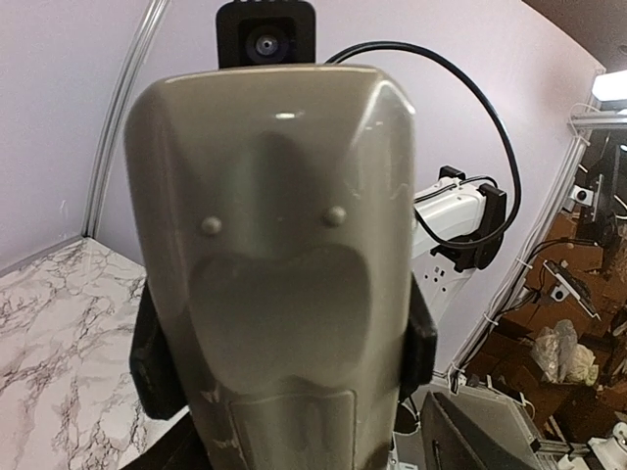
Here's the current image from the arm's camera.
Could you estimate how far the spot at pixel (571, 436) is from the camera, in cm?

184.1 cm

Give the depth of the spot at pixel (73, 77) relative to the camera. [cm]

47.5 cm

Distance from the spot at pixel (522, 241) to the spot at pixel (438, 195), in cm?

47.5 cm

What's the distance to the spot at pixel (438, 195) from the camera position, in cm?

34.3 cm

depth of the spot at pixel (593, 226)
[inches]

22.2 in

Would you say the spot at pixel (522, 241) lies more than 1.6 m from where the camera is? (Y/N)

N

